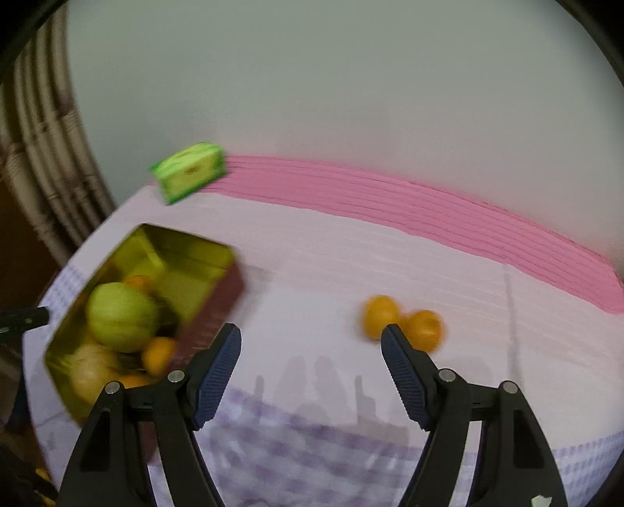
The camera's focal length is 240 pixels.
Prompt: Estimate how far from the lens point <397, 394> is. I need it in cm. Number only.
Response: 16.5

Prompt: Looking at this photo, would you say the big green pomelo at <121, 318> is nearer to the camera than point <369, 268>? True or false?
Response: True

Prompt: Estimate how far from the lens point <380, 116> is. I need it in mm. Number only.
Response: 319

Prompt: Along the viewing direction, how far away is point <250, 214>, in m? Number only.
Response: 0.324

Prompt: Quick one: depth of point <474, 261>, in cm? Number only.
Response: 25.4

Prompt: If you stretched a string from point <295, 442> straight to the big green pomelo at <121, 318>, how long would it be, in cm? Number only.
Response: 16.0

